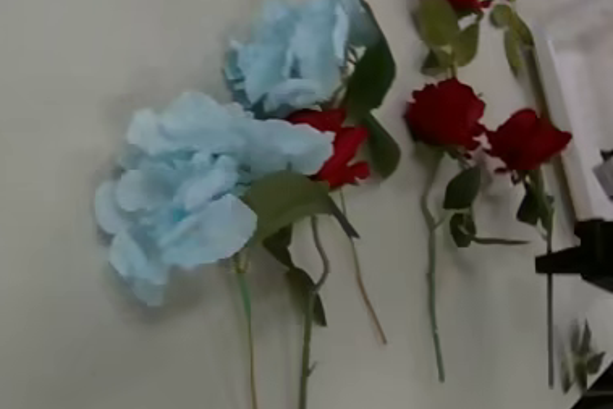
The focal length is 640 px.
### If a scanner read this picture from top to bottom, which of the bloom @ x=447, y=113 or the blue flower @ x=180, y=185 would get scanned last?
the blue flower

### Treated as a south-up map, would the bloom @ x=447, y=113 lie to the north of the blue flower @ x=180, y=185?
no

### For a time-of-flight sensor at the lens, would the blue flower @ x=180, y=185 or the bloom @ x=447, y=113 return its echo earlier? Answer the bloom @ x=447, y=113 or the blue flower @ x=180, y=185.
the blue flower

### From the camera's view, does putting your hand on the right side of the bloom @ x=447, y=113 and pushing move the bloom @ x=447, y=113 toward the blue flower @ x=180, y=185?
yes

